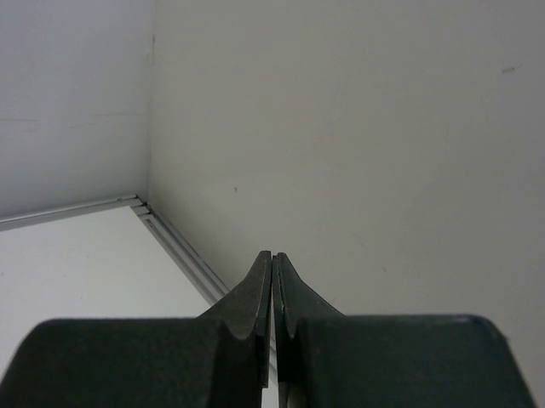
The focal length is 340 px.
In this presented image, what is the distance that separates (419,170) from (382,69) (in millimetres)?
104

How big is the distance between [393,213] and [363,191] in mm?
41

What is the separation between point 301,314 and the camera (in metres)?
0.077

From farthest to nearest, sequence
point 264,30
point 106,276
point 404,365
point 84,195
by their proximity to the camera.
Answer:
point 84,195, point 106,276, point 264,30, point 404,365

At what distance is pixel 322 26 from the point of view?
0.357 metres

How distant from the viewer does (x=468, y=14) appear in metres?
0.263

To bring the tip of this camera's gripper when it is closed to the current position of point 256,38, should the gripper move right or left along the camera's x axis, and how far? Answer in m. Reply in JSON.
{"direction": "left", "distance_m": 0.025}

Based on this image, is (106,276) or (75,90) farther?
(75,90)

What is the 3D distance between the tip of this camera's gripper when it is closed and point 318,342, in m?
0.117

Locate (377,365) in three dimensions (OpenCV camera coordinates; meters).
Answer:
(0.009, 0.014, 0.030)

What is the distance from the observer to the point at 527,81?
247 mm

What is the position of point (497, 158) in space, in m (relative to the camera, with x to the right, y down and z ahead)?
(0.179, -0.041, 0.271)

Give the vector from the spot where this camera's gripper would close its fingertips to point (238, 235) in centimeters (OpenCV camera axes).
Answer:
(-6.2, 2.1, 38.4)

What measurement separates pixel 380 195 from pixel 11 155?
0.564 metres

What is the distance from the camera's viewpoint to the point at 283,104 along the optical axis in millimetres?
416

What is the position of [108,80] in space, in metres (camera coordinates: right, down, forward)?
(-0.291, -0.219, 0.567)

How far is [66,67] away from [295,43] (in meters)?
0.373

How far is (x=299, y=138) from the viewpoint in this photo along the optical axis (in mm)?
410

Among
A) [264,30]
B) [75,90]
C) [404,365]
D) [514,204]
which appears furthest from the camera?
[75,90]

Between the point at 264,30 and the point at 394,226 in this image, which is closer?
the point at 394,226

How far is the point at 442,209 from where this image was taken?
31.0cm

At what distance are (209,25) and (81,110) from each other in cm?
26.8

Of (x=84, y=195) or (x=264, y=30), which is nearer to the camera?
(x=264, y=30)

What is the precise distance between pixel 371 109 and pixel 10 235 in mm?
554

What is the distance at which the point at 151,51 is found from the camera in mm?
589

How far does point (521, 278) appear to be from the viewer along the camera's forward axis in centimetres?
27.7

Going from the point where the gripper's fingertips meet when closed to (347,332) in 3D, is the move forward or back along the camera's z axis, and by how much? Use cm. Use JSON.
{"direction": "back", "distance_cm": 11.6}
